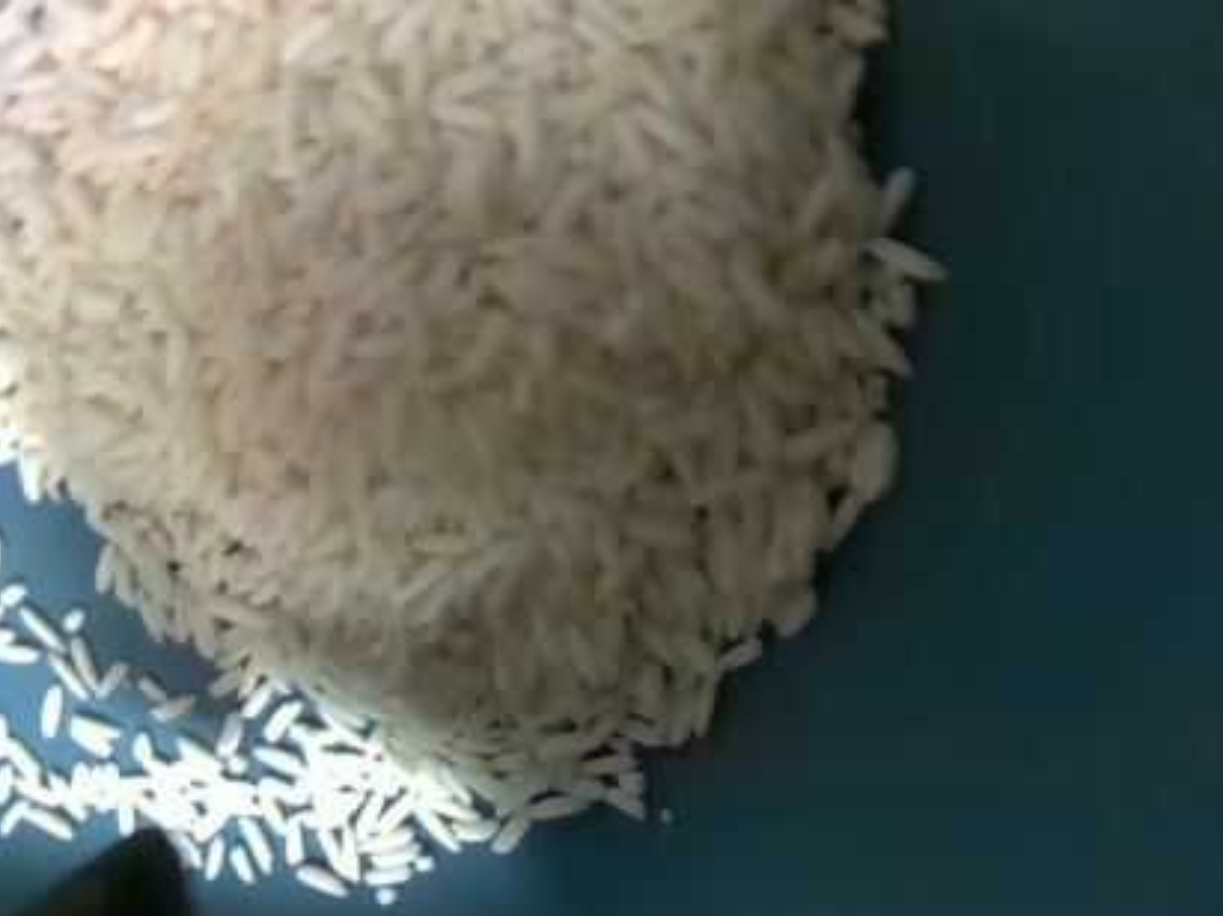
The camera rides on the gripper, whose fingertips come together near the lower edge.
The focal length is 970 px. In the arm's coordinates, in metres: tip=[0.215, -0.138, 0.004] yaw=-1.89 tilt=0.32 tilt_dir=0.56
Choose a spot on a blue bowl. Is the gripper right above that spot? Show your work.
Blue bowl: at (1022, 887)
Where the gripper would land: (545, 829)
Gap right in the picture ≈ 0.039 m
Gap up in the picture ≈ 0.019 m, ignoring height (the point only appears below the landing spot because of the viewpoint)
Picture right, in the arm's axes = (cos(yaw), sin(yaw)) = (cos(-1.89), sin(-1.89)) = (-0.314, -0.949)
Picture up, in the arm's axes = (-sin(yaw), cos(yaw)) = (0.949, -0.314)
Move = gap right × picture right + gap up × picture up = 0.039 × (-0.314, -0.949) + 0.019 × (0.949, -0.314) = (0.006, -0.043) m
Target = tip + move = (0.215, -0.138) + (0.006, -0.043) = (0.221, -0.181) m
Length of the move = √(0.006² + (-0.043)²) = 0.043 m
Lined up (within 0.02 m)? 0.043 ≥ 0.02, so no
